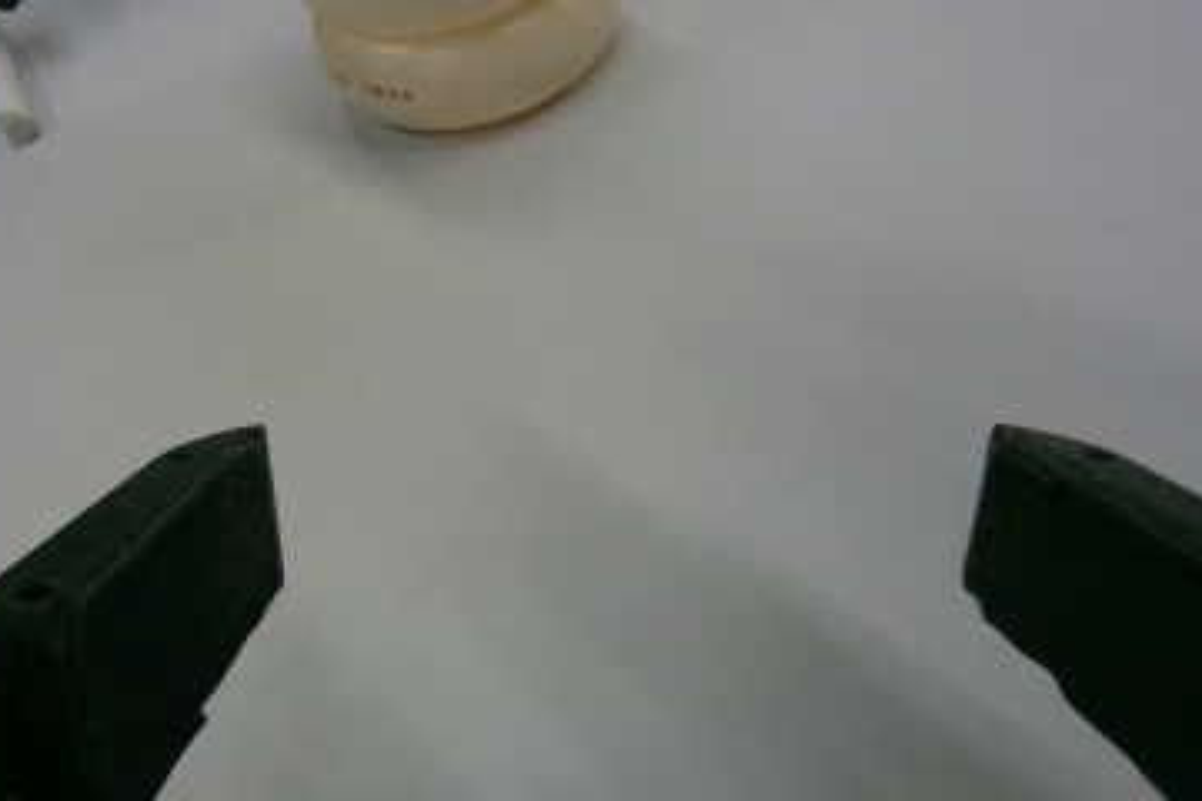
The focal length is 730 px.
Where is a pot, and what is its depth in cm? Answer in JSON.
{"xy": [465, 58], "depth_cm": 20.6}
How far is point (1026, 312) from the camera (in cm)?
16.0
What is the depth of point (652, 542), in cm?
14.5
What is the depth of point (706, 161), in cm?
20.6
